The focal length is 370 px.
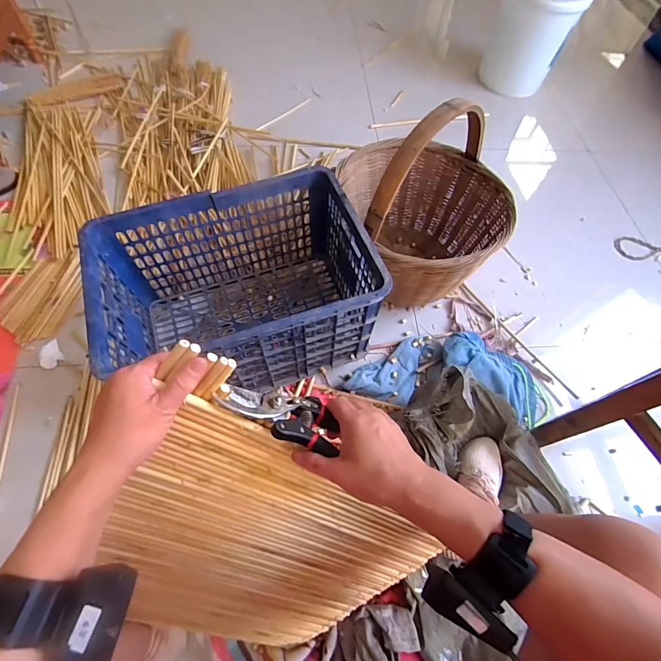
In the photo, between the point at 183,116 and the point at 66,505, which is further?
the point at 183,116

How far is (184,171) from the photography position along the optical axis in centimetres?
116.9

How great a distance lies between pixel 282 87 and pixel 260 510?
65.69 inches

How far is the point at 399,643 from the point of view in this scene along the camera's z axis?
607 mm

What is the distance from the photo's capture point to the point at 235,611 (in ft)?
1.781

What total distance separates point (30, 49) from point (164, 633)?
2084 millimetres

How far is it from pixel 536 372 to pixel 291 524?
757 mm

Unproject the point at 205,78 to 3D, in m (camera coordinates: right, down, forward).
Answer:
(-0.474, -0.960, 1.404)

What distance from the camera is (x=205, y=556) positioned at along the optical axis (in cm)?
46.8

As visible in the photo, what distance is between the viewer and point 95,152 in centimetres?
118.7

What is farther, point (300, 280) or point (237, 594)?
point (300, 280)

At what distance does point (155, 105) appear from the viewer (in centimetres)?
132.1

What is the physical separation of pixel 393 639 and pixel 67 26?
248.2 centimetres

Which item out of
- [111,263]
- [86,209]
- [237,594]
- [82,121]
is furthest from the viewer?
[82,121]

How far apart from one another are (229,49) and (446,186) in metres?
1.389

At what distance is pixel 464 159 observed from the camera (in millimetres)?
946

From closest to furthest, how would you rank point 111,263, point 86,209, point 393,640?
point 393,640
point 111,263
point 86,209

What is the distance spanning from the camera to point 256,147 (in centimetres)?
125.9

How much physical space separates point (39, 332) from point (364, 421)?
0.918 m

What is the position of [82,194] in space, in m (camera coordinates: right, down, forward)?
(-0.741, -0.408, 1.104)

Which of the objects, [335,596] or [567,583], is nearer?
[567,583]

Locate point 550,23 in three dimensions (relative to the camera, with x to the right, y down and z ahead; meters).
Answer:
(0.795, -1.113, 1.335)

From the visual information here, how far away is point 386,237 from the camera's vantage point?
1.126 metres
